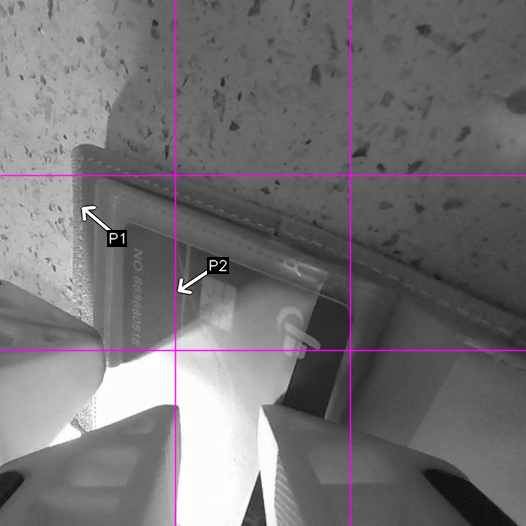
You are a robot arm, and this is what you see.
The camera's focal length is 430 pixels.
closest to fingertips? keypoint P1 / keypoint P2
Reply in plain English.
Closest is keypoint P2.

